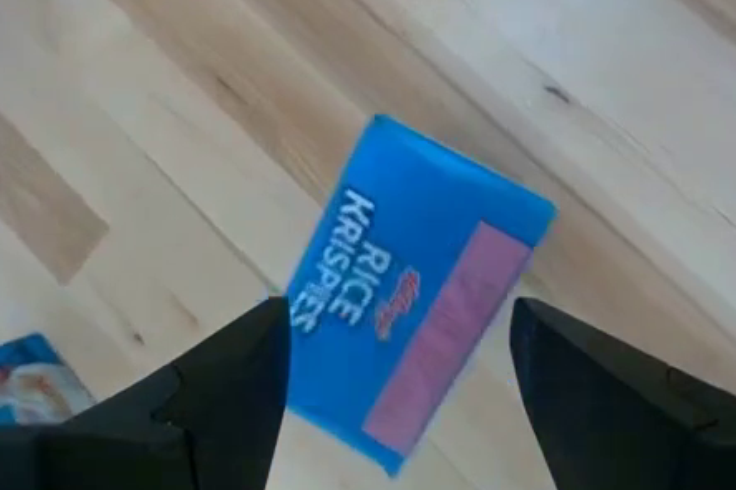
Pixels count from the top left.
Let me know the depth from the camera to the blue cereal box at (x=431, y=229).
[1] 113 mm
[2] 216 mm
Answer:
[1] 113 mm
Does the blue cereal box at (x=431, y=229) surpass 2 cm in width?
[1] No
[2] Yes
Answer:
[2] Yes
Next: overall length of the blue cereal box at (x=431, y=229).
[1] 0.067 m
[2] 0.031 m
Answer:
[1] 0.067 m
